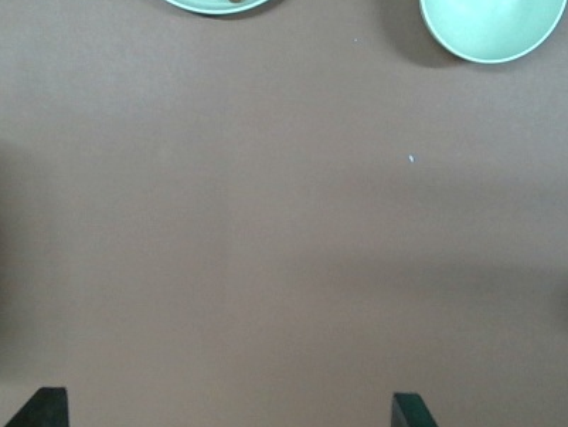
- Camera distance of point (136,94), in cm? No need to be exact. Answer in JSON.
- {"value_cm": 55}
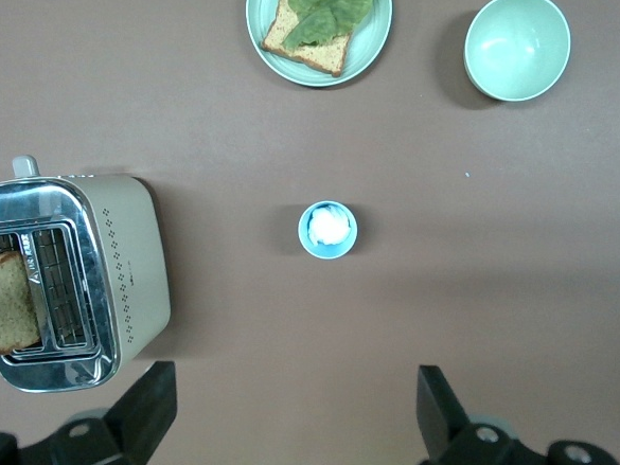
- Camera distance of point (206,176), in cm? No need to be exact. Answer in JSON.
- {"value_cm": 62}
